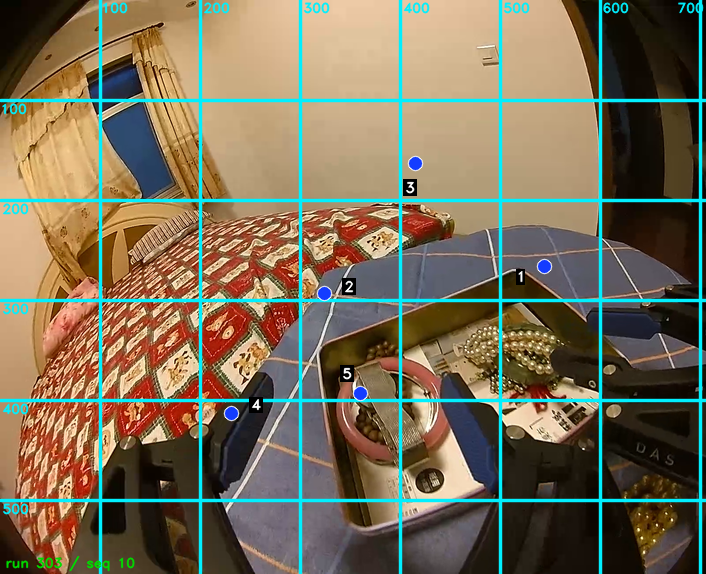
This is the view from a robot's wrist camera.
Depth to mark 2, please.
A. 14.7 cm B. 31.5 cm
B
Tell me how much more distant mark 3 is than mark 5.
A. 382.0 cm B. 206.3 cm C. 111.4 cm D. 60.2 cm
C
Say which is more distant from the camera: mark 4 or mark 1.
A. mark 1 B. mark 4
A
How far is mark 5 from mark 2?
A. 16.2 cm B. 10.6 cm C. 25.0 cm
A
